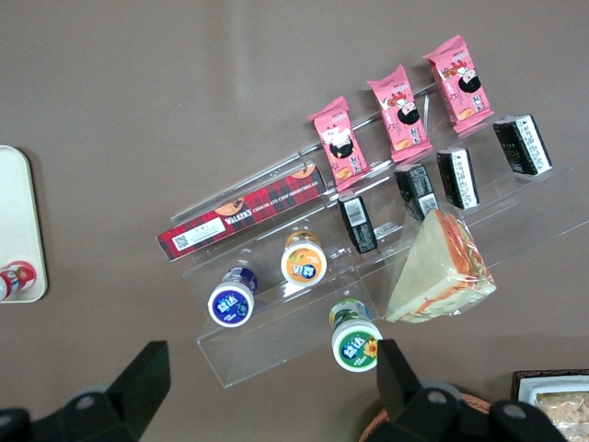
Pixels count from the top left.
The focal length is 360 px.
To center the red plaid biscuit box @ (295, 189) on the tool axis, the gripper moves 5 mm right and 55 mm up.
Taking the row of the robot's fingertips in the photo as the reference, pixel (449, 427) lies below it.
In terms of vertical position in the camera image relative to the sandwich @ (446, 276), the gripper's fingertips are further down.
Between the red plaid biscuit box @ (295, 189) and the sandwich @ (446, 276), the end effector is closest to the sandwich.
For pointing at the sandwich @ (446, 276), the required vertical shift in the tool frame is down.
